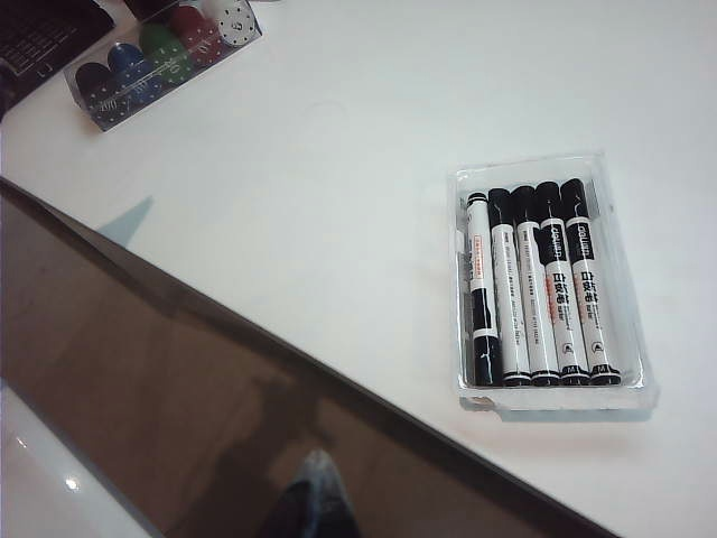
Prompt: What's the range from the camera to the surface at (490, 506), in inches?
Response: 11.2

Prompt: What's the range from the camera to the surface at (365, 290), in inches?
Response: 14.3

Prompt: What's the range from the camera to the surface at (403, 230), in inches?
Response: 15.1

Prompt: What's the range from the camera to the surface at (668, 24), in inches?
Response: 16.8

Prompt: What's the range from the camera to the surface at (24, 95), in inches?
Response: 25.1

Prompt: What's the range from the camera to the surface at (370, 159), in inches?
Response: 16.9

